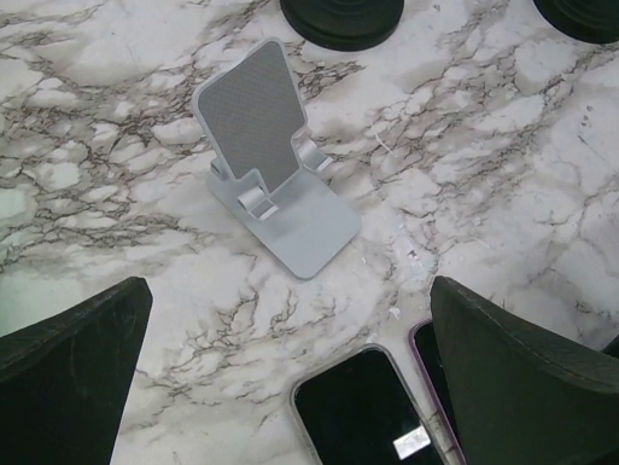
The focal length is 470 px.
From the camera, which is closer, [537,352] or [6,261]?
[537,352]

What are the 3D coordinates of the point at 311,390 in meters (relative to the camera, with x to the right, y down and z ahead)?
(0.002, 0.103, 0.309)

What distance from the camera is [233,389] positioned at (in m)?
0.315

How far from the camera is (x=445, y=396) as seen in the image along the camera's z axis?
0.321 metres

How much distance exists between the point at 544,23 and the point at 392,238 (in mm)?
277

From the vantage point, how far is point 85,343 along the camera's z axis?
0.107 meters

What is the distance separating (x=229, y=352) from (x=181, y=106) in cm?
19.6

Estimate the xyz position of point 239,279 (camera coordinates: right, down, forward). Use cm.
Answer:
(-5.0, 3.3, 33.8)

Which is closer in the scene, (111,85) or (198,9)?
(111,85)

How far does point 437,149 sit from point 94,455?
0.342 metres

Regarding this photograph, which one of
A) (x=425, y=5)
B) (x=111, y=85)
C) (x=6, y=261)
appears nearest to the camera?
(x=6, y=261)

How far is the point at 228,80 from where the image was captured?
0.249 meters

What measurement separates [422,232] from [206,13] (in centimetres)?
26.3

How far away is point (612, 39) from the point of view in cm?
44.5

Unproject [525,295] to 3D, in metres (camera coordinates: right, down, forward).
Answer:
(0.164, 0.048, 0.358)

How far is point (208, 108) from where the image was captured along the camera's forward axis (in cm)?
24.9

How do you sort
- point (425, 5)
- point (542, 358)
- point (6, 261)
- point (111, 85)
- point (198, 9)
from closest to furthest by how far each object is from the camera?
point (542, 358)
point (6, 261)
point (111, 85)
point (198, 9)
point (425, 5)

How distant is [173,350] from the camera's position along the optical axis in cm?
31.8

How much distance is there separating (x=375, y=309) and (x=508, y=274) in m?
0.109

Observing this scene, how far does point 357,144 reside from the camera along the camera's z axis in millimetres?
383

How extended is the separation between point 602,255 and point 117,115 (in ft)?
1.317

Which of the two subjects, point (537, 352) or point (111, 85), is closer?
point (537, 352)

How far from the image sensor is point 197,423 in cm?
30.6
